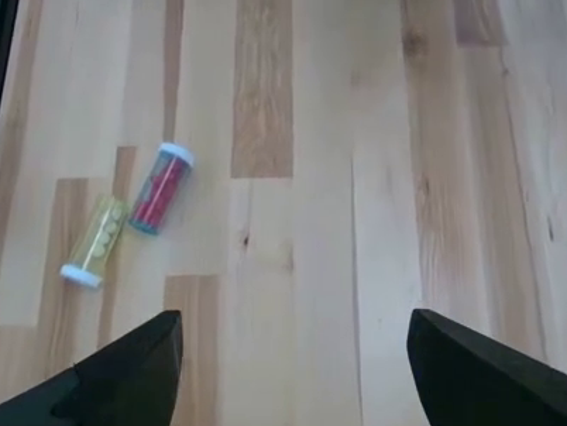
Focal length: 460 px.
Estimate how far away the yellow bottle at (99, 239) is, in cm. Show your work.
Real size ≈ 6.4 cm
Edges: (78, 282), (119, 200)
Size in the image = √((119 − 78)² + (282 − 200)²) = 92 px
Distance = focal length × real size ÷ size in the image = 460 × 6.4 ÷ 92 = 32.0 cm
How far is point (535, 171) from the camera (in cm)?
33.2
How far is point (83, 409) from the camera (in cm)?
6.2
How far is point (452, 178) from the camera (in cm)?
33.3
